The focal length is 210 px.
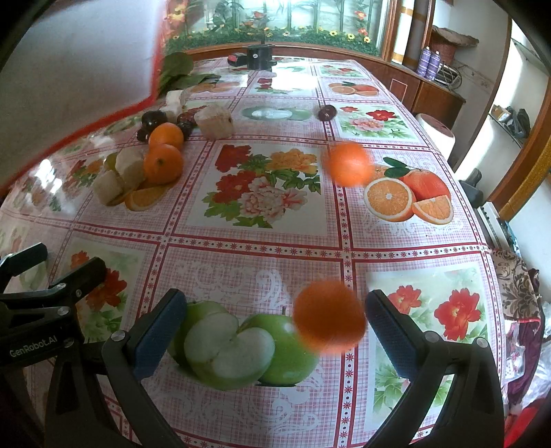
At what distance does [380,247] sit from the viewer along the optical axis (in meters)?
0.125

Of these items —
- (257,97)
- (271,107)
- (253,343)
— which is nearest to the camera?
(253,343)

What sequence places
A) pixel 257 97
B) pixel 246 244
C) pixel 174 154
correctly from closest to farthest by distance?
1. pixel 246 244
2. pixel 174 154
3. pixel 257 97

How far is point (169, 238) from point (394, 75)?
139.7 centimetres

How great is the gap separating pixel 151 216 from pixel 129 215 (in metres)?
0.023

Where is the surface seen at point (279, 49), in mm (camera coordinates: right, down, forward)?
(31, -983, 842)

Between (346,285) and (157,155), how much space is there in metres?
0.166

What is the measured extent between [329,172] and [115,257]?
181mm

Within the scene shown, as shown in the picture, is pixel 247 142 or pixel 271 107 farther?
pixel 271 107

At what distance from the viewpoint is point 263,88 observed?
0.287 m

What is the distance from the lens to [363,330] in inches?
3.87

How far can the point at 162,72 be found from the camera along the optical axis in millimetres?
292

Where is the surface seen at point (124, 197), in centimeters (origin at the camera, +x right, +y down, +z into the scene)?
(-13.6, -3.0, 15.7)

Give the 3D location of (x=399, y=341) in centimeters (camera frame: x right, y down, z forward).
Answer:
(5.1, 4.5, 6.5)

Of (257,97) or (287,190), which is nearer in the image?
(287,190)

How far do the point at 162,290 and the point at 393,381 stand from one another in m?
0.145

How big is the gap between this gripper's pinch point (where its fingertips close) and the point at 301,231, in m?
0.040

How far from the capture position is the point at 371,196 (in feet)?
0.487

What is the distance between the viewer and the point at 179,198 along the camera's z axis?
154mm

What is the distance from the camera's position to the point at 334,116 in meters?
0.209

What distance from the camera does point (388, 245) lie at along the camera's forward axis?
4.92 inches

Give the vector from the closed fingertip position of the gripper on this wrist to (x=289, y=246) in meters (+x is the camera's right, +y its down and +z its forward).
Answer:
(0.009, -0.026, 0.001)

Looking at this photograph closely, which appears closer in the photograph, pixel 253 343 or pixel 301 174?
pixel 253 343

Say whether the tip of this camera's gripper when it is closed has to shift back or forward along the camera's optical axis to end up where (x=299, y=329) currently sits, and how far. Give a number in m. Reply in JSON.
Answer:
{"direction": "back", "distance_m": 0.026}

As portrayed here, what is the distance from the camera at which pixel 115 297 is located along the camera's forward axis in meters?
0.108

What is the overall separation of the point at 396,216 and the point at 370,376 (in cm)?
10.8

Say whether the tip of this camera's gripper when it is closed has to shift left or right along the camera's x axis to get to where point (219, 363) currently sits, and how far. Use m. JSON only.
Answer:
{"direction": "left", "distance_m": 0.029}
